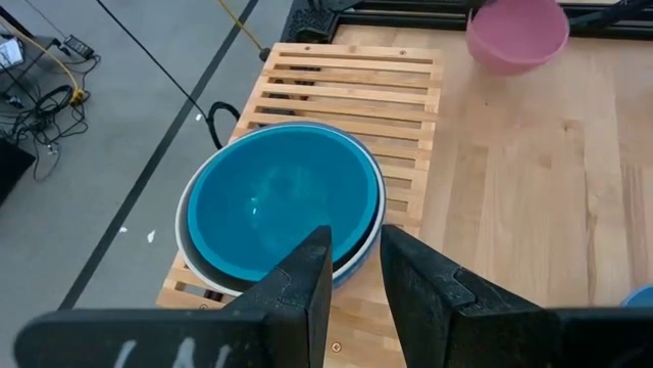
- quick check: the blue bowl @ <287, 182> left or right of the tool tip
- Left.
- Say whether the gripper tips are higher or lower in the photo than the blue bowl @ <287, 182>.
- Lower.
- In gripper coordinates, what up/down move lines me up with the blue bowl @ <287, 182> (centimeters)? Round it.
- Down: 5 centimeters.
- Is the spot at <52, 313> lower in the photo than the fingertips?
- Yes.
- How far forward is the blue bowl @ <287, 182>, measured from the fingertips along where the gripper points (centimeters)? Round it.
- 20 centimeters.
